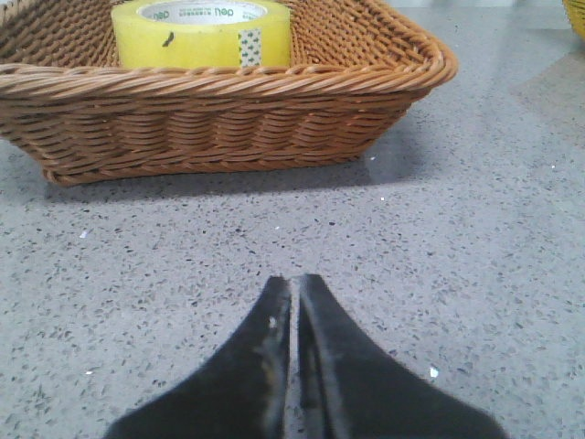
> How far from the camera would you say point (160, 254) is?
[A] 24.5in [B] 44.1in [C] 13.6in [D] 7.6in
D
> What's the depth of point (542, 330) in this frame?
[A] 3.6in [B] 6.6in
B
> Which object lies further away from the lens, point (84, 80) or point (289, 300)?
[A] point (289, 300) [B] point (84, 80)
B
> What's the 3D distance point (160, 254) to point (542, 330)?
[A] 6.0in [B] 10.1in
A
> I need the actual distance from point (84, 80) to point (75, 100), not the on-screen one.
0.4in.
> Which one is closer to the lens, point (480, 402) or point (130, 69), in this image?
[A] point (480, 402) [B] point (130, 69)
A
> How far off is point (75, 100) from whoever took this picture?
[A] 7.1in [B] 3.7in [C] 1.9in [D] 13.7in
A
